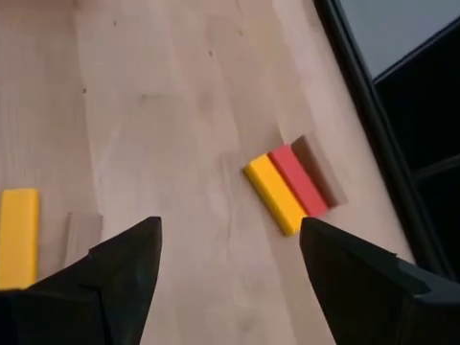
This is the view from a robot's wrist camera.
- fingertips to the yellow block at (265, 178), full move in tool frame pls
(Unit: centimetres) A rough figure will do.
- 4 centimetres to the right / 5 centimetres down / 17 centimetres forward
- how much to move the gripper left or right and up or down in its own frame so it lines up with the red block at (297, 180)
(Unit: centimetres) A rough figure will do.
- 7 centimetres to the right / 5 centimetres down
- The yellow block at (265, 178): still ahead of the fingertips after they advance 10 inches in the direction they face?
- No
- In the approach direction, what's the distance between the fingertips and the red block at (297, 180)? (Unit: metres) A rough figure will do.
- 0.17 metres
